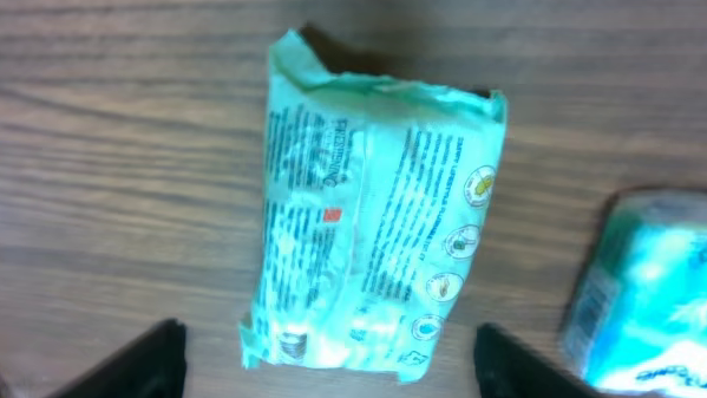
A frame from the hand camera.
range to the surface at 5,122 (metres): 0.142
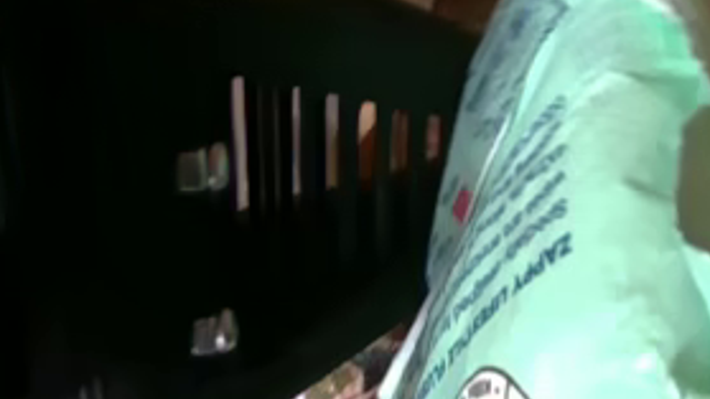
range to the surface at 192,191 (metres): 0.093
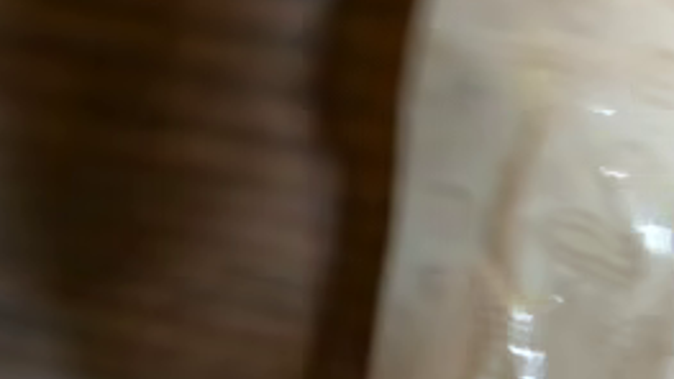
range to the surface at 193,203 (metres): 0.097
